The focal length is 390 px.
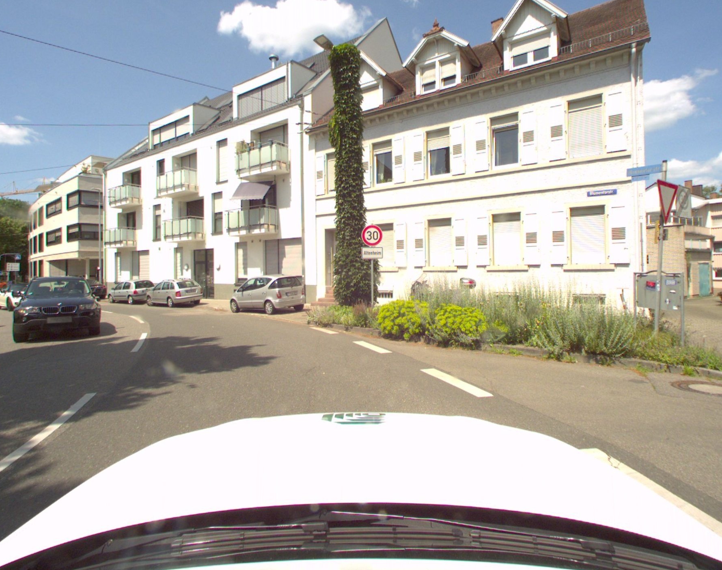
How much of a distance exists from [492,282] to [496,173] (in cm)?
398

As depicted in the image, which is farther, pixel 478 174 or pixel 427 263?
pixel 427 263

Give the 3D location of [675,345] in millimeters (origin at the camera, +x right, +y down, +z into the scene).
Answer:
(5236, 982, 6806)

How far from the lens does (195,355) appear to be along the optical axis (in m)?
7.34

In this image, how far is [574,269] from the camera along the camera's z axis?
44.0 ft

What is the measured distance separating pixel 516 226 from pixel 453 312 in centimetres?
741

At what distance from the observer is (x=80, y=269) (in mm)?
39795

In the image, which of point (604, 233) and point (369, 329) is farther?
point (604, 233)

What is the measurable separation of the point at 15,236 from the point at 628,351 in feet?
338

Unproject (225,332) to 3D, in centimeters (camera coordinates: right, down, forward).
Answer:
(-369, 125, 1062)

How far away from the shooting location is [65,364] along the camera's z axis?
22.7 feet

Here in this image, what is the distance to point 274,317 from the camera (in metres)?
14.9

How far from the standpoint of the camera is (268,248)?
21176mm

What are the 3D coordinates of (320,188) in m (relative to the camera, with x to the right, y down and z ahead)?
(-1.97, -4.63, 18.86)

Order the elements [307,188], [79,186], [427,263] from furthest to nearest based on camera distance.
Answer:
[79,186], [307,188], [427,263]

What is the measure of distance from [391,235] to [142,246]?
67.1 ft

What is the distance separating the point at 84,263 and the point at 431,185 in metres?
39.8

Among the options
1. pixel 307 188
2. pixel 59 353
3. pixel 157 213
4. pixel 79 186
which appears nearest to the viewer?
pixel 59 353

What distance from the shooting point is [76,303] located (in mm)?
9846

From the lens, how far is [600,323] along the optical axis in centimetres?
671

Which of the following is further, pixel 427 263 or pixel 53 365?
pixel 427 263

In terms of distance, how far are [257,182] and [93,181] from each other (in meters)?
24.8

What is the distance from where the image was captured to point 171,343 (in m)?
8.87
